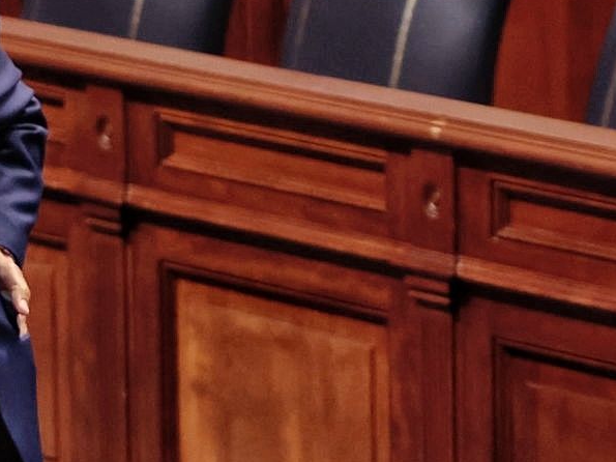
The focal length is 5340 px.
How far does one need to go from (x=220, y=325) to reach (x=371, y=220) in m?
0.39

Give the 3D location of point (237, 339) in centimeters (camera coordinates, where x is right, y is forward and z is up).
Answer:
(-9, 702, -14)

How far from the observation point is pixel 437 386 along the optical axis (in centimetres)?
660

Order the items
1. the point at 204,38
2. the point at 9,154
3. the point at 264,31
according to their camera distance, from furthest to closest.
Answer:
1. the point at 264,31
2. the point at 204,38
3. the point at 9,154

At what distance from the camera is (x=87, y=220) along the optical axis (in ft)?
23.8

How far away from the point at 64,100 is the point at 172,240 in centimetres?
30

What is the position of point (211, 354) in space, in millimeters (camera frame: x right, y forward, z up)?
(-128, 7071, -164)

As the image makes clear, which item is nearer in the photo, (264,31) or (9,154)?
(9,154)

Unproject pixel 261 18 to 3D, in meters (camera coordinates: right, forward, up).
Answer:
(-0.09, 9.86, 0.39)

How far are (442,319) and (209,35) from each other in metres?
1.65

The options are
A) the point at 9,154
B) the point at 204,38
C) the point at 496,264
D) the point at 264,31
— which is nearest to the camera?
the point at 9,154

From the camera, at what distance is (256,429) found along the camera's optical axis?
22.9 ft

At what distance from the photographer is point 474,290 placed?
21.5 feet

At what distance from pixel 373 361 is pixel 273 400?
221 millimetres

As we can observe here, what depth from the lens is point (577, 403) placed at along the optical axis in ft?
21.0

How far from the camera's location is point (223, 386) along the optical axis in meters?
7.04

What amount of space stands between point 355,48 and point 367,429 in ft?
3.94

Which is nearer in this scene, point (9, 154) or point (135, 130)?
point (9, 154)

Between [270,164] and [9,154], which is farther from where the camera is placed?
[270,164]

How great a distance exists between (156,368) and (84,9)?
56.7 inches

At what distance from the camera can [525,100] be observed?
9314 millimetres

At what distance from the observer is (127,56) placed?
23.5 ft

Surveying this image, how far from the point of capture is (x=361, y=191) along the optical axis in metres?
6.79
